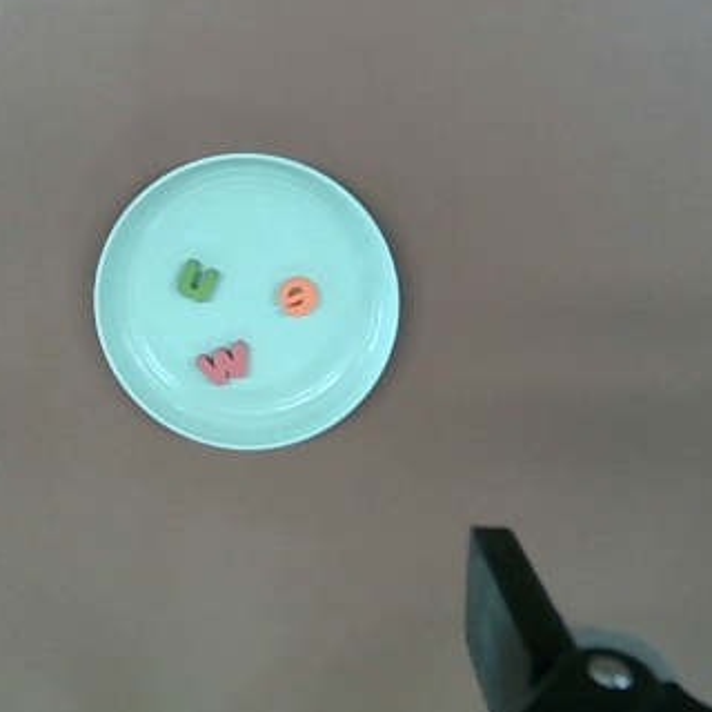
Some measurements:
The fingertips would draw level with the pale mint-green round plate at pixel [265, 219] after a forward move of 41 centimeters.
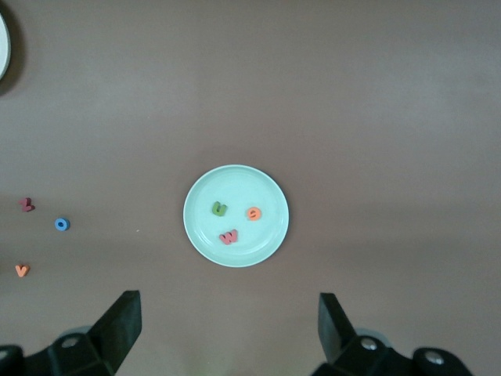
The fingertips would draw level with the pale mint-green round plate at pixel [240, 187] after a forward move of 42 centimeters.
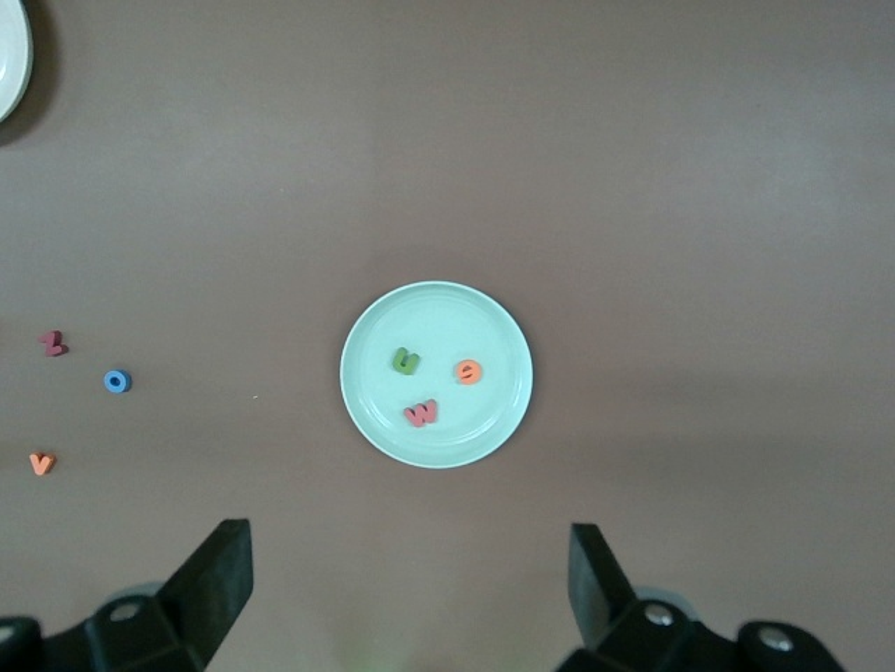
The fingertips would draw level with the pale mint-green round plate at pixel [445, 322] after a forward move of 41 centimeters.
